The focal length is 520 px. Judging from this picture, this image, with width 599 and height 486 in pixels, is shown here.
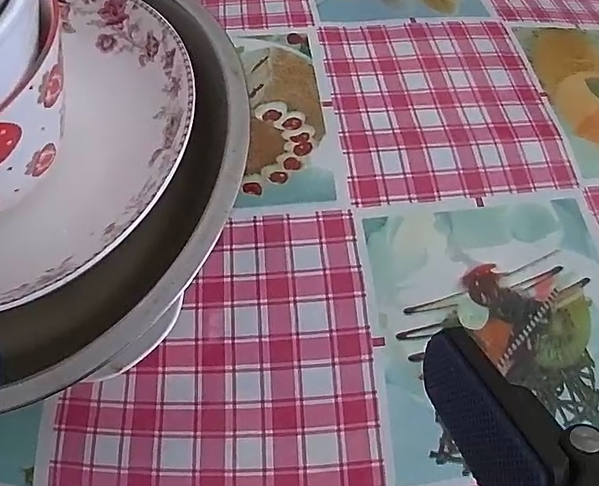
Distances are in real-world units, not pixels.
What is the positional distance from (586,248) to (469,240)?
63 millimetres

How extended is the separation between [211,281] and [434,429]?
107mm

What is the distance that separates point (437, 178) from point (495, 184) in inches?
1.19

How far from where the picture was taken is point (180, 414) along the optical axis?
0.598 feet

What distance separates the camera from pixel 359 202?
0.749 feet

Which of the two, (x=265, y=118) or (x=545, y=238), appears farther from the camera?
(x=265, y=118)

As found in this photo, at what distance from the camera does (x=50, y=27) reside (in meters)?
0.148

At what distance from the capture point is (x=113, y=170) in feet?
0.643

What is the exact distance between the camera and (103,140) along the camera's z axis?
0.205 meters

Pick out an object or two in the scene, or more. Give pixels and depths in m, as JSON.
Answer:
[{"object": "metal plate", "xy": [212, 107], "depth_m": 0.187}, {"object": "floral plate", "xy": [115, 122], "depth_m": 0.209}]

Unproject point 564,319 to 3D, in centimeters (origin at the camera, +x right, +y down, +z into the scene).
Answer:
(11.6, 3.6, 20.2)

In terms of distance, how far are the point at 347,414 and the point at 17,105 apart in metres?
0.157

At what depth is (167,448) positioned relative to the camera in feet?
0.572

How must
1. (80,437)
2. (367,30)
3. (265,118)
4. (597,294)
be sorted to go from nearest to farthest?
(80,437) < (597,294) < (265,118) < (367,30)

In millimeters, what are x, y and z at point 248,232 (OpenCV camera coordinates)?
(-22, -4, 220)

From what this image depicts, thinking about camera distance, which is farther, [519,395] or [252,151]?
[252,151]

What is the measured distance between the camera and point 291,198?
22.9 cm

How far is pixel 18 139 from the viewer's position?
148 mm
